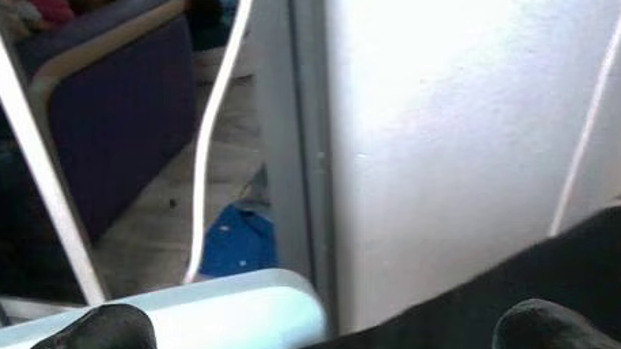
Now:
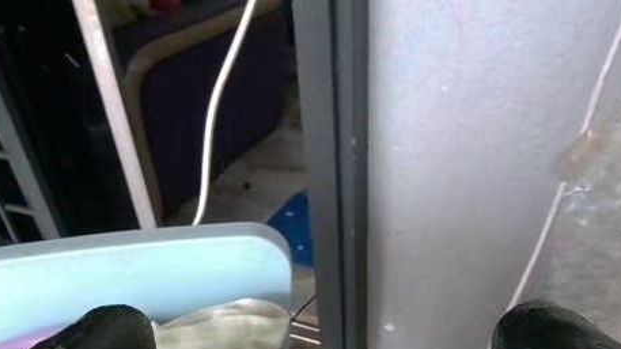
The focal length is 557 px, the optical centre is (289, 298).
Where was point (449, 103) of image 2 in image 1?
[416, 106]
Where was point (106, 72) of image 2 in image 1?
[14, 96]
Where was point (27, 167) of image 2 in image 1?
out of view
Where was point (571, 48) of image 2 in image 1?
[541, 42]
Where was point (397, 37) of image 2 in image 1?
[357, 40]
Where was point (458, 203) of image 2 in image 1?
[430, 207]
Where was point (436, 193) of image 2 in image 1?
[406, 199]
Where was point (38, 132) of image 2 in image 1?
out of view
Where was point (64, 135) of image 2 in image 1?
out of view
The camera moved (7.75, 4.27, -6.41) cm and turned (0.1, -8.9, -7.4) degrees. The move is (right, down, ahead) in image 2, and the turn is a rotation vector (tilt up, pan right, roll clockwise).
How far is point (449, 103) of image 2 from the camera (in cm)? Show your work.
In image 1: (416, 106)
Lens distortion: small
Corrected for the turn = (416, 106) rotated by (-0.1, 8.9, 7.4) degrees = (536, 122)
Parallax in x = 536 - 449 = 87 px
Pixels from centre = 536 - 289 = 247 px
Depth = (focal length · move right - pixels from centre · move ahead) / parallax = (557 · 7.75 - 247 · (-6.41)) / 87 = (4316.75 - (-1583.27)) / 87 = 5900.02 / 87 = 67.8 cm
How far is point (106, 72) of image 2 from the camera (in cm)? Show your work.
In image 1: (14, 96)
Lens distortion: small
Corrected for the turn = (14, 96) rotated by (-0.1, 8.9, 7.4) degrees = (140, 82)
Parallax in x = 140 - 106 = 34 px
Pixels from centre = 140 - 289 = -149 px
Depth = (focal length · move right - pixels from centre · move ahead) / parallax = (557 · 7.75 - (-149) · (-6.41)) / 34 = (4316.75 - 955.09) / 34 = 3361.66 / 34 = 98.9 cm
